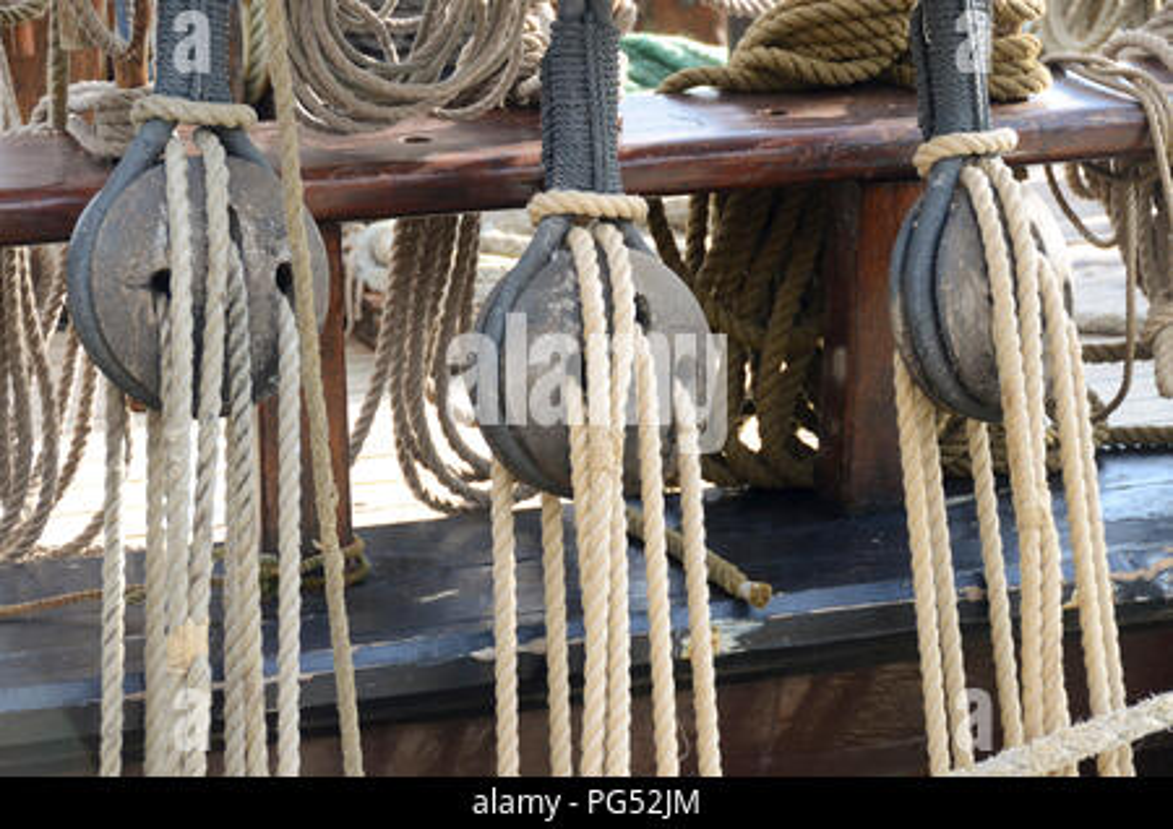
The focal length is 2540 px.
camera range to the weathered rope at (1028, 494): 2.06 m
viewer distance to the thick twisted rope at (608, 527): 1.91 m
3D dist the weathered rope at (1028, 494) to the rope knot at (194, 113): 0.73 m
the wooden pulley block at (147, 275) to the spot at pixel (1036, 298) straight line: 0.71 m
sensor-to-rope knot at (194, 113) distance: 1.90 m
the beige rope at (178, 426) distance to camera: 1.87 m
